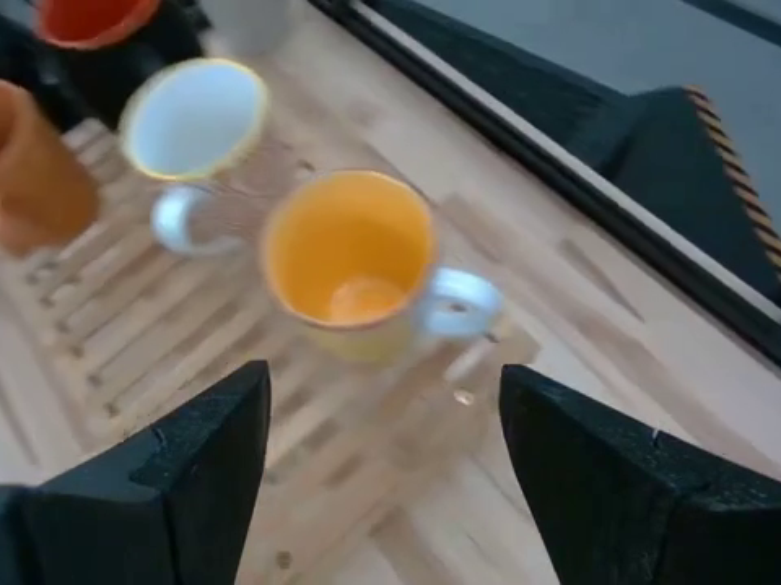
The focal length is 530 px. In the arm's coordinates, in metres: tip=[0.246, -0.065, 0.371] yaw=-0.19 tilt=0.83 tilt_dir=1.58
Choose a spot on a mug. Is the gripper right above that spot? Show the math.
Mug: pixel (199, 140)
Where the gripper would land: (450, 508)
Gap right in the picture ≈ -0.126 m
Gap up in the picture ≈ 0.195 m
Picture right, in the arm's axes = (cos(yaw), sin(yaw)) = (cos(-0.19), sin(-0.19)) = (0.982, -0.189)
Picture up, in the arm's axes = (-sin(yaw), cos(yaw)) = (0.189, 0.982)
Move = gap right × picture right + gap up × picture up = -0.126 × (0.982, -0.189) + 0.195 × (0.189, 0.982) = (-0.087, 0.215) m
Goal = tip + move = (0.246, -0.065) + (-0.087, 0.215) = (0.159, 0.150) m
Length of the move = √((-0.087)² + 0.215²) = 0.232 m
Lined up (within 0.02 m)? 0.232 ≥ 0.02, so no
